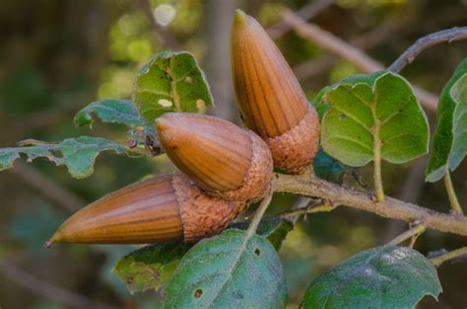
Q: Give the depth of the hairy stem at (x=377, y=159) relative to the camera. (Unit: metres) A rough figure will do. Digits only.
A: 0.22
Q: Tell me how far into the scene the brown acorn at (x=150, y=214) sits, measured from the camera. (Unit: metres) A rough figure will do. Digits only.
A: 0.20
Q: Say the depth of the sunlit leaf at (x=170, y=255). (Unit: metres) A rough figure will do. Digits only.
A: 0.22
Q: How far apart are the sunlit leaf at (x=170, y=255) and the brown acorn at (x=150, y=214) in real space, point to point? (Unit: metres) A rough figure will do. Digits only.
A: 0.02
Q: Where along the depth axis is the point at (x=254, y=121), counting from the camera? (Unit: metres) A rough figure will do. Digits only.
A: 0.20
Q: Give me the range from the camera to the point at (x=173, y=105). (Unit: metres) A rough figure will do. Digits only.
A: 0.22
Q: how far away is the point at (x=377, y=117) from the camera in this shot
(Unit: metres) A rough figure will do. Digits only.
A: 0.21
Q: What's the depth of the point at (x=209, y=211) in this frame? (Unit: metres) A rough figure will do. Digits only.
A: 0.20
